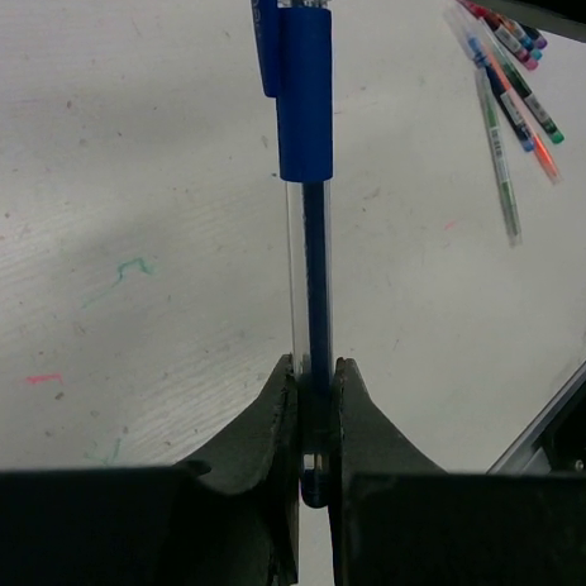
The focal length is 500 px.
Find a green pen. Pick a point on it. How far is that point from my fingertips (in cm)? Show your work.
Where the fingertips would meet: pixel (330, 367), depth ≈ 14.8 cm
Green pen: pixel (482, 85), depth ≈ 42.5 cm
Ahead = object depth - fingertip depth = 42.5 - 14.8 = 27.7 cm
Right of the fingertips ≈ 11.7 cm
Down from the fingertips ≈ -19.8 cm
Total distance = sqrt(ahead^2 + right^2 + down^2) = sqrt(27.7^2 + 11.7^2 + (-19.8)^2) = 36.0 cm
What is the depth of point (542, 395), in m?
0.41
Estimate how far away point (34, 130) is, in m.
0.22
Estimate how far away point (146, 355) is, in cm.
23.4
